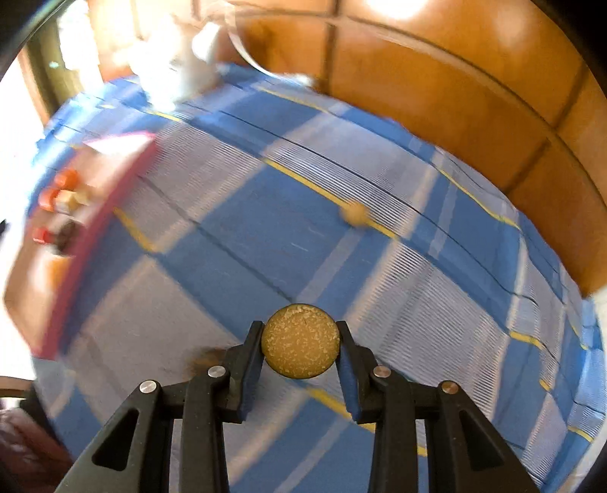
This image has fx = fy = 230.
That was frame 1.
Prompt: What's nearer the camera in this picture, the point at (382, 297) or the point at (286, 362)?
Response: the point at (286, 362)

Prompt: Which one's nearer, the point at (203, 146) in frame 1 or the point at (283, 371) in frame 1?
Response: the point at (283, 371) in frame 1

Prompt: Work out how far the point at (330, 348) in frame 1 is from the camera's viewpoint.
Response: 9.7 centimeters

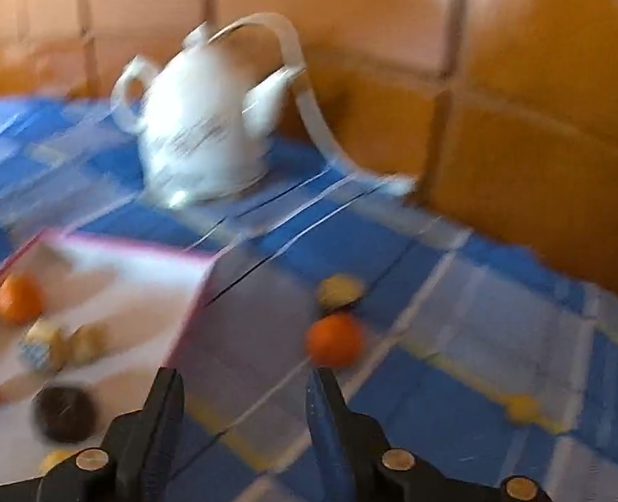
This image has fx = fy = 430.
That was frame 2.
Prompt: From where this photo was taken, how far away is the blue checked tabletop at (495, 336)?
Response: 34.9 centimeters

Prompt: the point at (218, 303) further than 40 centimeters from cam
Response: no

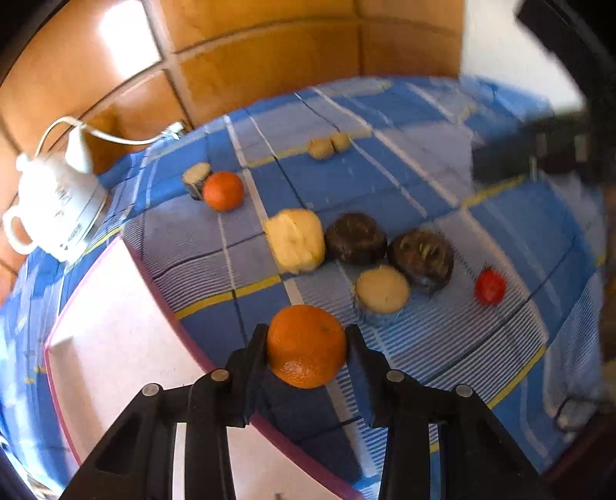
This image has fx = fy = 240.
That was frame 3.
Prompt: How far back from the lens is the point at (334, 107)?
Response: 31.2 centimeters

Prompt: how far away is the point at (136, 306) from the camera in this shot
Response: 17.0 centimeters

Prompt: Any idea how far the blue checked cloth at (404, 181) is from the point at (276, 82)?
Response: 35.5 centimeters

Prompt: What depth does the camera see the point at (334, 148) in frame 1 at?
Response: 26.6 centimeters

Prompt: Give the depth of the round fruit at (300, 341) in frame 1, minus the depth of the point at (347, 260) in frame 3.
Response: -5.9 centimeters

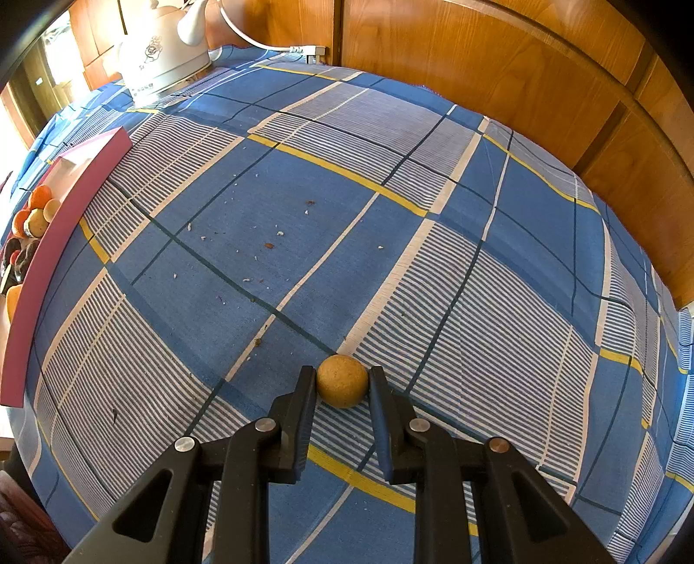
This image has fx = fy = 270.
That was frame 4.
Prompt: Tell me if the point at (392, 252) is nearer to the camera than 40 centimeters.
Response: yes

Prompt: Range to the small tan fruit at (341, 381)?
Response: 11.0 centimeters

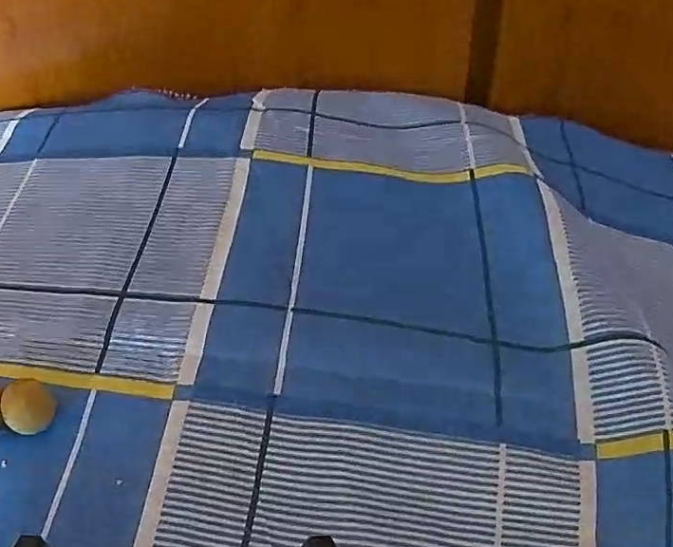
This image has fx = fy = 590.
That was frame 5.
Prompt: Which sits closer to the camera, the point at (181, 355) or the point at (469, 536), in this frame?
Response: the point at (469, 536)

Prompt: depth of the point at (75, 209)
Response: 30.0 centimeters

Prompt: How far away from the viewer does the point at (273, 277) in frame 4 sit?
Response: 14.3 centimeters

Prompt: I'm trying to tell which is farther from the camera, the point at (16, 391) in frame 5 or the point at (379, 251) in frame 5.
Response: the point at (379, 251) in frame 5

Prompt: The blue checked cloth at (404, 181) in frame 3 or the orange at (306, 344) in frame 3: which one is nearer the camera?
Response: the orange

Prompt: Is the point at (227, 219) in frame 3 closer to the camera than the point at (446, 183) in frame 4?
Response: no

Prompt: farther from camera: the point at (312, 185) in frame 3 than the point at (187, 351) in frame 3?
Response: yes

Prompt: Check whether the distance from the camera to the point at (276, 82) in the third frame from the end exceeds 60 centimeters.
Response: no

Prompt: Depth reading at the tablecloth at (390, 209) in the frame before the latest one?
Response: 16.4 centimeters

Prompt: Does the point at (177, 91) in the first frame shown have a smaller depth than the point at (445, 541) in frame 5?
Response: no

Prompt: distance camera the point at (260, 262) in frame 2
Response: 39.0 centimeters

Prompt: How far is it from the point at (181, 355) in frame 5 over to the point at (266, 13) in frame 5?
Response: 24.0 centimeters

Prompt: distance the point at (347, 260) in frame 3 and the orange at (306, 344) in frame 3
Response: 7.4 centimeters

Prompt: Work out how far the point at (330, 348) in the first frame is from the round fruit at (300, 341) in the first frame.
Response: 1.4 centimeters

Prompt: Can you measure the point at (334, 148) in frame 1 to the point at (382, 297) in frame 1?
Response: 19.4 centimeters

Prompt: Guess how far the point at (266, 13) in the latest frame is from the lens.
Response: 35.8 centimeters

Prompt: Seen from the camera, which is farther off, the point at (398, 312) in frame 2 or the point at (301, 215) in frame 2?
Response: the point at (301, 215) in frame 2

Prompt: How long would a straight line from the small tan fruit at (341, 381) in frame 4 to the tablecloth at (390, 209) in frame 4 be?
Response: 11.3 centimeters

